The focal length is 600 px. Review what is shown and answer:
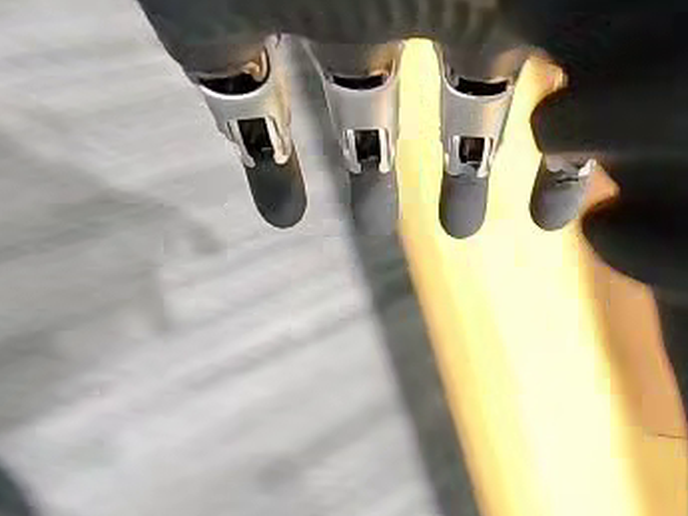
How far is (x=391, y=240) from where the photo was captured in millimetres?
666

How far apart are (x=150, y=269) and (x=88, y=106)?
139mm

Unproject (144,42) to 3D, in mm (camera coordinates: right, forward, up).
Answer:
(-166, 569, 182)

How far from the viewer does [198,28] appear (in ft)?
0.34

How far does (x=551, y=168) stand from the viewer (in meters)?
0.14

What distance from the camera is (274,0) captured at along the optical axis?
9.3cm

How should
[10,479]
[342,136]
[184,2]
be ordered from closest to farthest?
[184,2], [342,136], [10,479]

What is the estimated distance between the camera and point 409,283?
672 mm

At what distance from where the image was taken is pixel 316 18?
0.10m

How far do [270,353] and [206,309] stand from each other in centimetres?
7.2

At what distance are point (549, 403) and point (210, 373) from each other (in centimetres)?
30.2

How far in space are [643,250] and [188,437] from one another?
53.5 cm

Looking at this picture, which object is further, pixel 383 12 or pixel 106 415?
pixel 106 415

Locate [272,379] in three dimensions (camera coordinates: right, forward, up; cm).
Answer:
(-6.7, 58.3, -11.7)

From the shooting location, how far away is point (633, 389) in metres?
0.52

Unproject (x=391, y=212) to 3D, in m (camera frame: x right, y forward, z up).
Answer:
(0.016, 0.195, 0.015)

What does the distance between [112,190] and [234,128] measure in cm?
42.5

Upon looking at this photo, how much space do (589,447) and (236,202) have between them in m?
0.39

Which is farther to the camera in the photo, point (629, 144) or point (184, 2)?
point (184, 2)

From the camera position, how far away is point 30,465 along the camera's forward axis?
487 mm

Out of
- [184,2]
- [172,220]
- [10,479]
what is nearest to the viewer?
[184,2]

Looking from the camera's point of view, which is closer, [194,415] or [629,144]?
[629,144]

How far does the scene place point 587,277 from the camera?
1.682 feet
